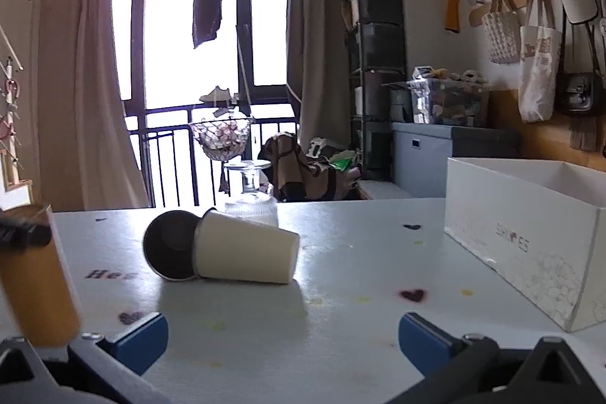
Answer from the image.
Can I get the width of the cream paper cup at 231,249?
=> About 2.5in.
How much does the cream paper cup at 231,249 measure along its longest side?
=> It's 4.2in long.
